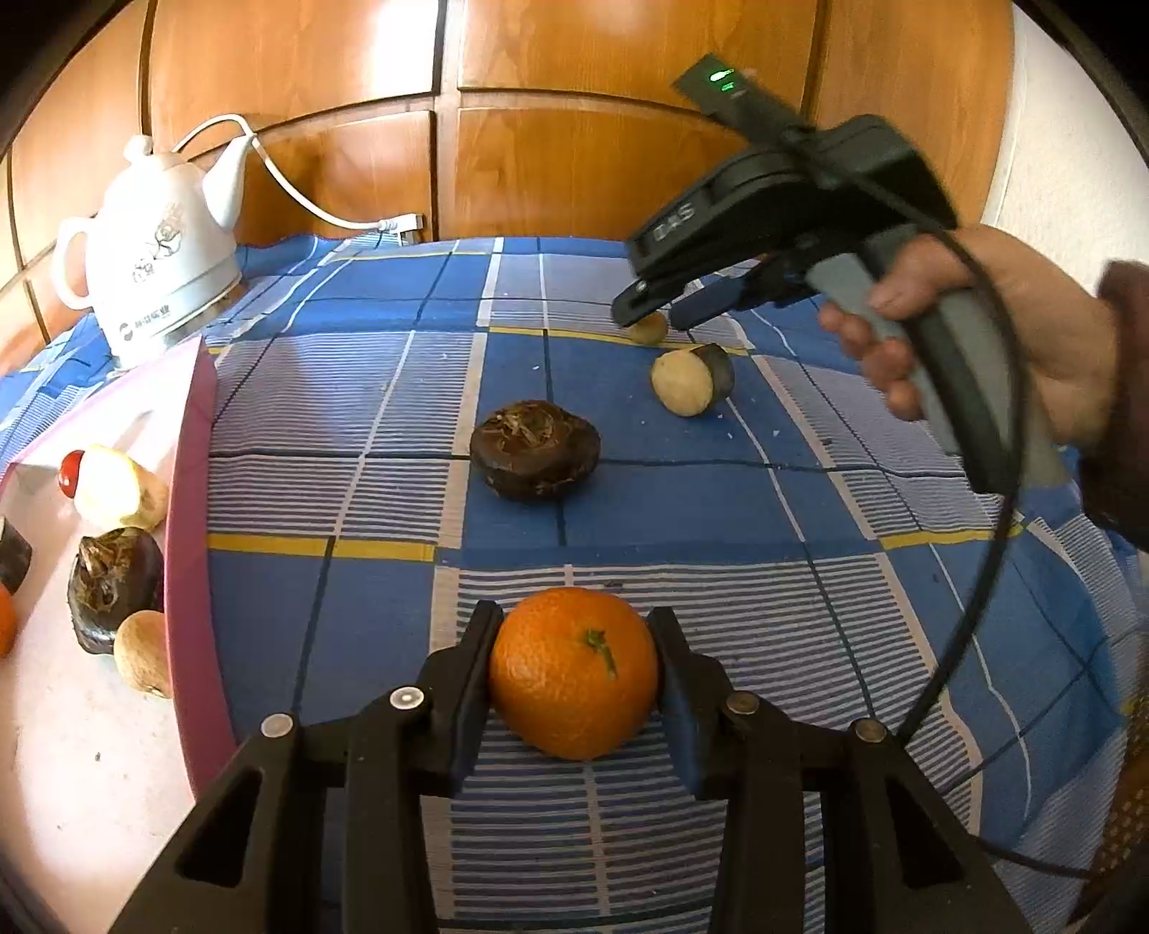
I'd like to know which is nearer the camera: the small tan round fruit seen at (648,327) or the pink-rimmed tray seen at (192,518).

The pink-rimmed tray is closest.

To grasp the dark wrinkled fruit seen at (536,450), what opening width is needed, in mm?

Somewhere near 41 millimeters.

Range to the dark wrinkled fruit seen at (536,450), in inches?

Looks like 5.7 inches.

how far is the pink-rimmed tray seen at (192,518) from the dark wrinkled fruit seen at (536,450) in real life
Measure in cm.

I get 12.8 centimeters.

